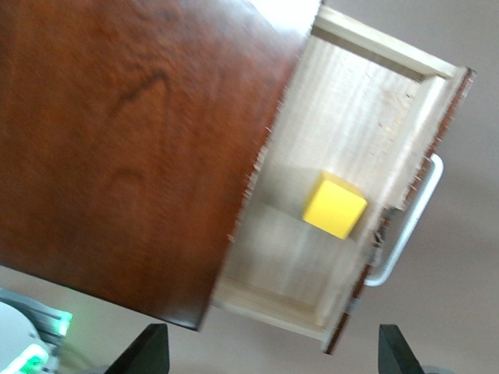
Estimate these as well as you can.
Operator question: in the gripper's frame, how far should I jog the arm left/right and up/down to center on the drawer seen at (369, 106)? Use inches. It's 3.4 inches right and 5.7 inches up.
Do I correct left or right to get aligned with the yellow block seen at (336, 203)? Right for the yellow block seen at (336, 203).
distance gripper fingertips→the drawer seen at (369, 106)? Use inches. I'd put it at 11.3 inches.
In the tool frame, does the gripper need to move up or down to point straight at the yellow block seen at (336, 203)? It's up.
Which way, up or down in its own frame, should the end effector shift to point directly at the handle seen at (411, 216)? You'd move up.
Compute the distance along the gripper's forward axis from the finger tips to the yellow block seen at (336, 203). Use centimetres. 20.3 centimetres ahead.
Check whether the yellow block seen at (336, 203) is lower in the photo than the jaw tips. No.
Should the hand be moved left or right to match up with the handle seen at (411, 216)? Right, as far as I can tell.
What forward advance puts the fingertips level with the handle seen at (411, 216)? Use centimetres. About 23.3 centimetres, forward only.
